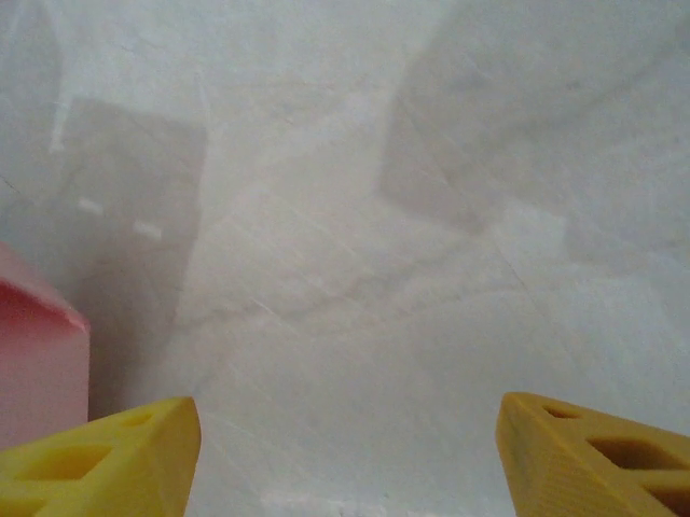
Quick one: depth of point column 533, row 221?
14.5 cm

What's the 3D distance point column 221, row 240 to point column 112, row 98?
10.4 cm

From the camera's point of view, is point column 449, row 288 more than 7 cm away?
Yes

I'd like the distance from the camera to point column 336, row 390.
17.6 cm

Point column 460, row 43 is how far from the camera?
15.3 cm

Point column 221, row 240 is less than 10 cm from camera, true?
No

